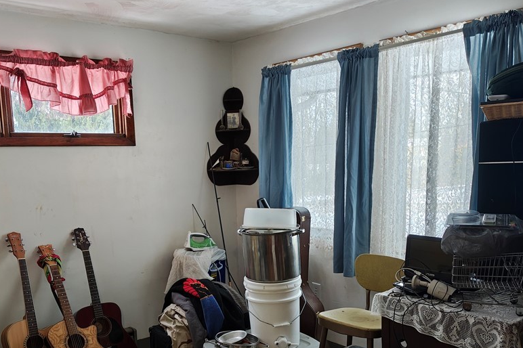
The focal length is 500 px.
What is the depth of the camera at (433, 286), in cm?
213.0
